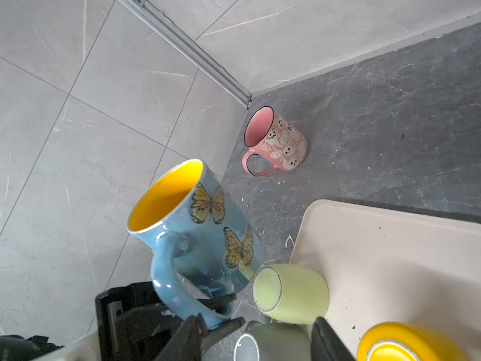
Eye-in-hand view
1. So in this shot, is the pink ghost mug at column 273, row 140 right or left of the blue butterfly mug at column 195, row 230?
Right
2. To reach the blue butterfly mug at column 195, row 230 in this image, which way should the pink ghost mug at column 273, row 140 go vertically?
Down
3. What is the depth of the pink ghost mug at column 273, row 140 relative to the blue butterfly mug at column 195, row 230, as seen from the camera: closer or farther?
Farther
